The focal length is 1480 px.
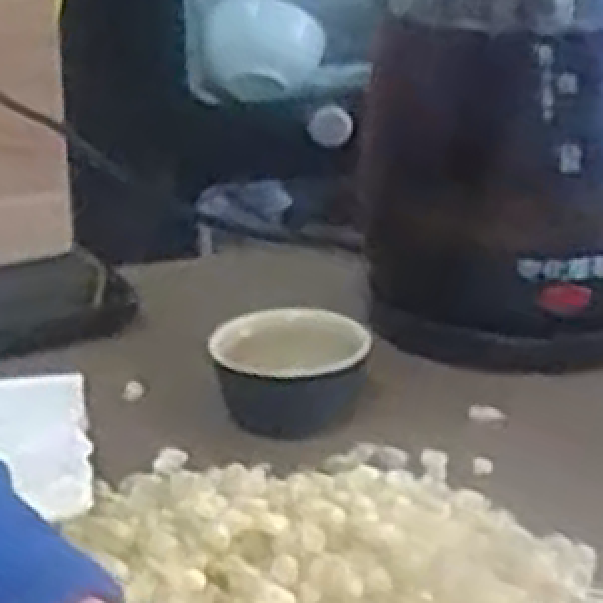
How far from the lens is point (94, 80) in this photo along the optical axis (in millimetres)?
1260

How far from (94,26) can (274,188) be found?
0.21m

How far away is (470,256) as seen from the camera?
0.60 metres

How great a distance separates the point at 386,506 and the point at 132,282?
0.26m

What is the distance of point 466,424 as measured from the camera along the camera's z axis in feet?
1.83

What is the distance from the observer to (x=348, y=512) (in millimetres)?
437

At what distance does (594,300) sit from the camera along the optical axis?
0.58 m

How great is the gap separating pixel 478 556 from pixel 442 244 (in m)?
0.21

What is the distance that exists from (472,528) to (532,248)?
162mm

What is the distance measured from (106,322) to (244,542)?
23.2cm

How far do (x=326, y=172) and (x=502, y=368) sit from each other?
24.26 inches

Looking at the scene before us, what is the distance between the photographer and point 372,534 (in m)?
0.43

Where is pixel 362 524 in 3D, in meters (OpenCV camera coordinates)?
(0.018, 0.065, 0.431)

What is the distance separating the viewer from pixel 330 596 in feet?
1.34

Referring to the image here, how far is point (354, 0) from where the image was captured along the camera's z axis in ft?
3.60

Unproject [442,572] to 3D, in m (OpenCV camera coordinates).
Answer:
(0.039, 0.075, 0.411)

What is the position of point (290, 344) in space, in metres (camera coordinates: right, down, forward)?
(-0.004, 0.016, 0.568)

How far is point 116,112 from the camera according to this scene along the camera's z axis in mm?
1267
